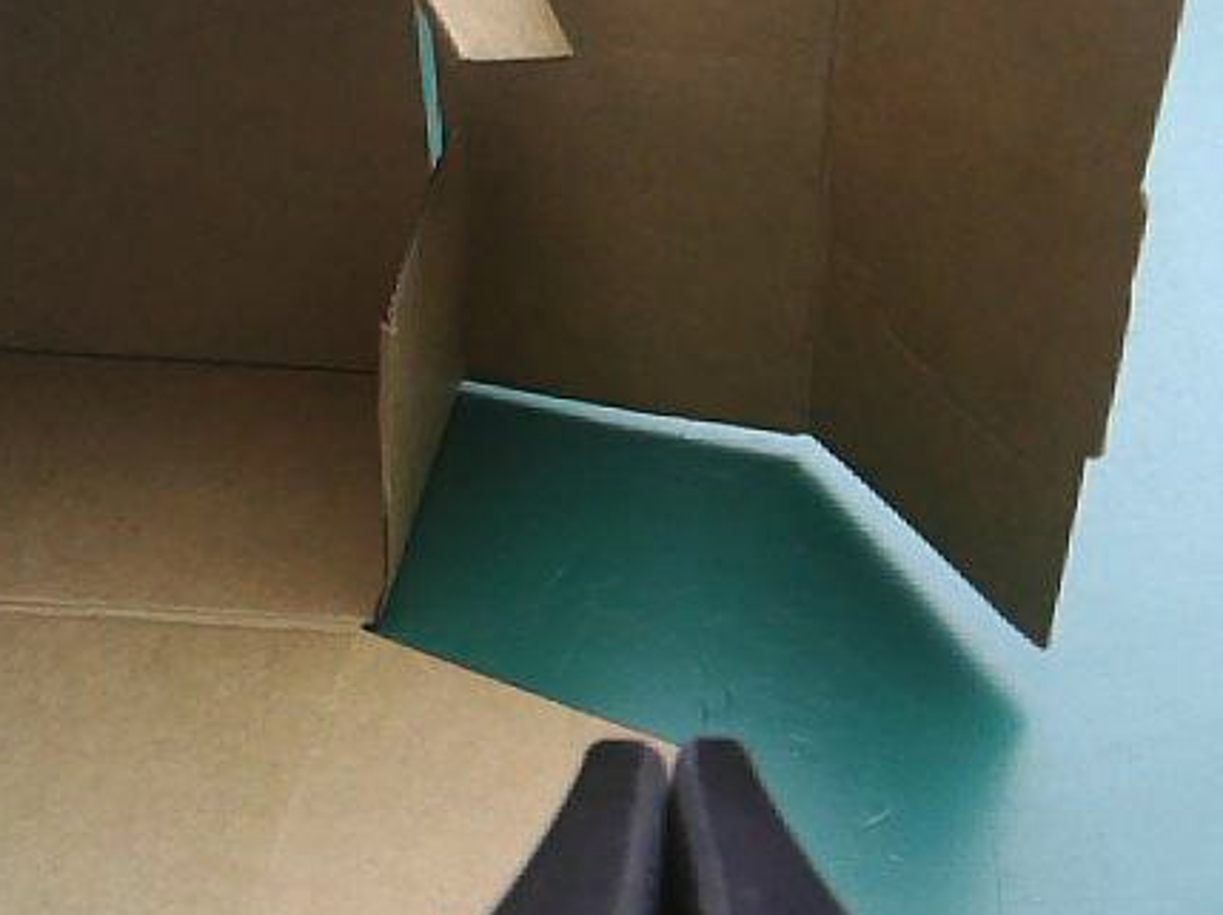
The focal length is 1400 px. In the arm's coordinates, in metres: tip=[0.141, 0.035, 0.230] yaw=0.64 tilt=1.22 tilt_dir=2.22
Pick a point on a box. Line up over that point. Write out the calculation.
Box: at (124, 300)
Spot straight below the gripper: below the image
Gap right in the image ≈ -0.156 m
Gap up in the image ≈ 0.263 m
Image right, in the arm's axes = (cos(yaw), sin(yaw)) = (cos(0.64), sin(0.64)) = (0.802, 0.597)
Image up, in the arm's axes = (-sin(yaw), cos(yaw)) = (-0.597, 0.802)
Move = gap right × image right + gap up × image up = -0.156 × (0.802, 0.597) + 0.263 × (-0.597, 0.802) = (-0.282, 0.118) m
Target = tip + move = (0.141, 0.035) + (-0.282, 0.118) = (-0.141, 0.153) m
Length of the move = √((-0.282)² + 0.118²) = 0.306 m
Lined up already (within 0.02 m)? 0.306 ≥ 0.02, so no
